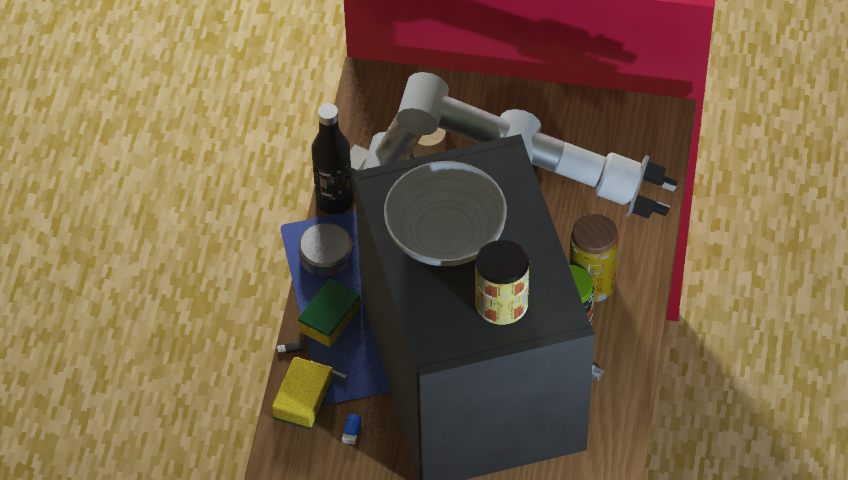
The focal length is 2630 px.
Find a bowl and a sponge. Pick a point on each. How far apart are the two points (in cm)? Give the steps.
Bowl: pixel (444, 212), depth ≈ 379.0 cm
Sponge: pixel (329, 312), depth ≈ 403.7 cm
Gap across the image ≈ 23.1 cm
Depth gap = 403.7 - 379.0 = 24.7 cm
Total distance = sqrt(gap across the image^2 + depth gap^2) = sqrt(23.1^2 + 24.7^2) = 33.8 cm
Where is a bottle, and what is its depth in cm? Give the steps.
Position in the image: (331, 164)
Edge pixels: (312, 160), (350, 157)
Apparent size = sqrt((350 - 312)^2 + (160 - 157)^2) = 38 px
Real size ≈ 5.9 cm
Distance = focal length * real size / apparent size = 2630 * 5.9 / 38 = 408.3 cm
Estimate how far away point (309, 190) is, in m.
5.139
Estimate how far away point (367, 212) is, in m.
3.797
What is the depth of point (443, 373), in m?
3.647
